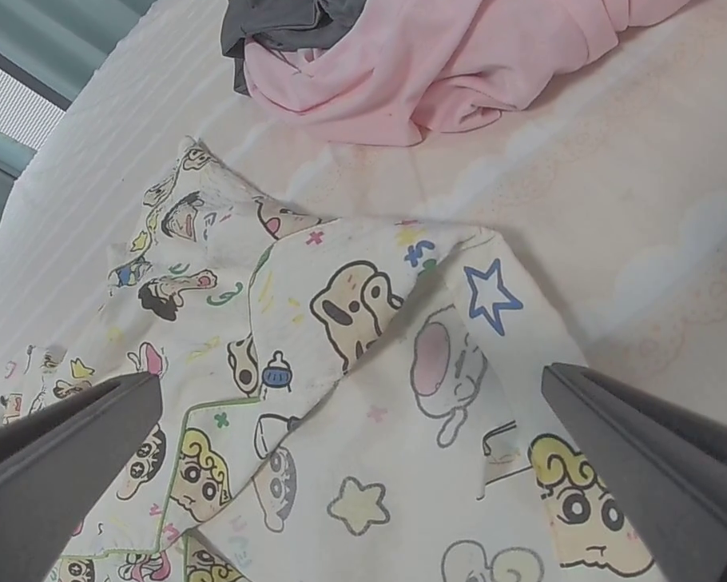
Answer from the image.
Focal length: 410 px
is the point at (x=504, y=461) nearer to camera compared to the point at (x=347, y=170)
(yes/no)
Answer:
Yes.
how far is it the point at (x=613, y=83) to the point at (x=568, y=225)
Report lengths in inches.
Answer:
Around 2.7 inches.
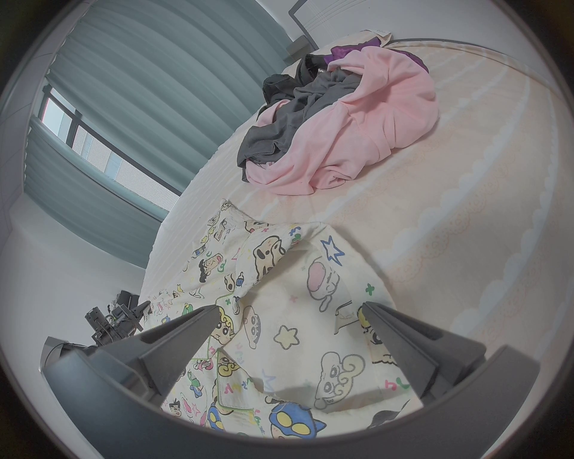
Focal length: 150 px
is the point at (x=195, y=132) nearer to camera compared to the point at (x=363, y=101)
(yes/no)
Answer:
No.
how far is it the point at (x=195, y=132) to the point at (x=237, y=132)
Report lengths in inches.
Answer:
Around 25.4 inches.
